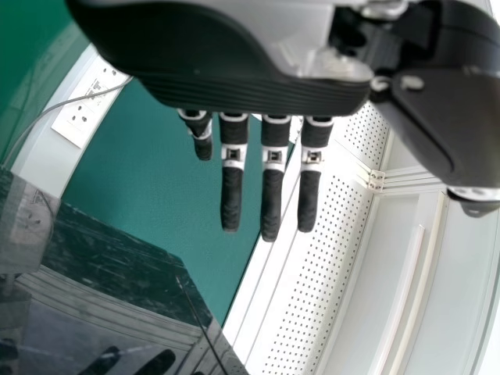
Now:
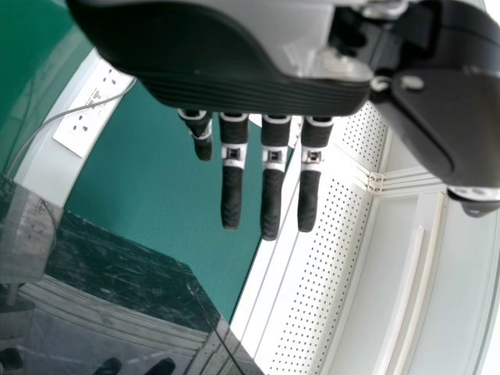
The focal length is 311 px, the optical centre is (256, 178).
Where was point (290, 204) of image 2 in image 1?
[290, 199]
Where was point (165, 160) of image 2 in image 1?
[164, 152]
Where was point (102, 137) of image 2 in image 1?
[101, 128]
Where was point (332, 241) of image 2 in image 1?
[331, 238]
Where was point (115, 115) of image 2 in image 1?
[115, 106]
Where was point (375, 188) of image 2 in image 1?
[376, 186]
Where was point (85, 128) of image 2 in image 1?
[84, 119]
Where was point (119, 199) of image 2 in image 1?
[116, 191]
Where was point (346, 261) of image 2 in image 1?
[345, 258]
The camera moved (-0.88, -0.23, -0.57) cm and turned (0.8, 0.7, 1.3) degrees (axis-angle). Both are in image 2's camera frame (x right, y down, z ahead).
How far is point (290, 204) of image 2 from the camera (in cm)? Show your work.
Match in image 1: (290, 199)
Lens distortion: small
Corrected for the turn = (290, 199) rotated by (-0.8, -0.7, -1.3) degrees = (287, 203)
Shift in x = 287 - 290 = -3 px, too small to triangulate
Estimated depth ≈ 68.0 cm
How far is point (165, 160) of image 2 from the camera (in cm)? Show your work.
Match in image 1: (164, 152)
Lens distortion: small
Corrected for the turn = (164, 152) rotated by (-0.8, -0.7, -1.3) degrees = (159, 158)
Shift in x = 159 - 165 = -6 px, too small to triangulate
Estimated depth ≈ 58.6 cm
